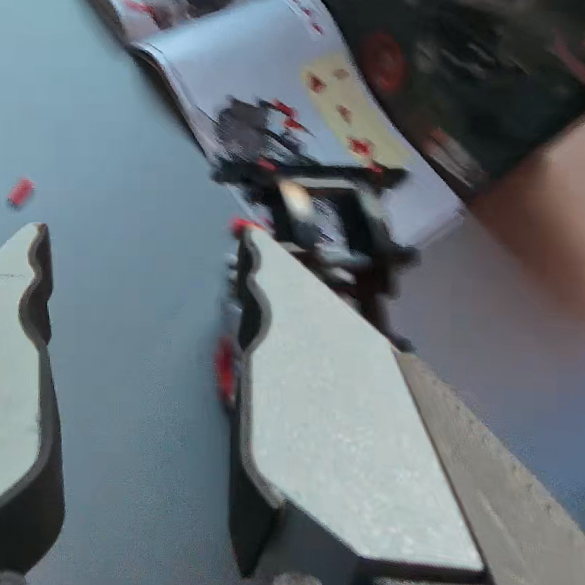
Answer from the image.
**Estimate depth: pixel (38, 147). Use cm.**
28.2 cm

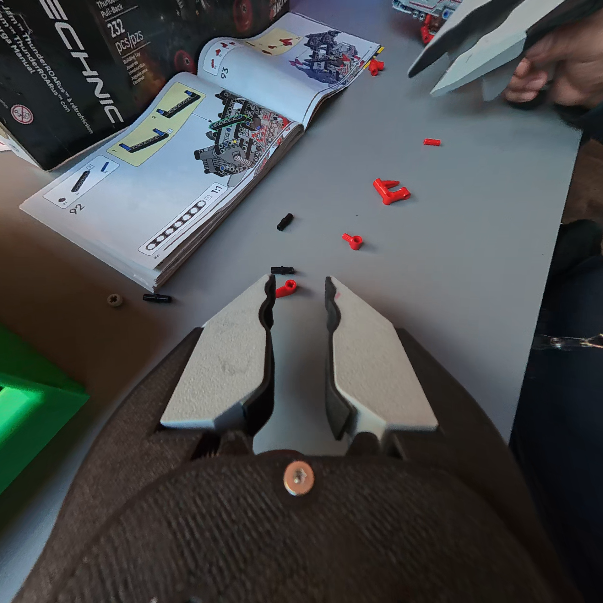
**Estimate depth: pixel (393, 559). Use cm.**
4.0 cm

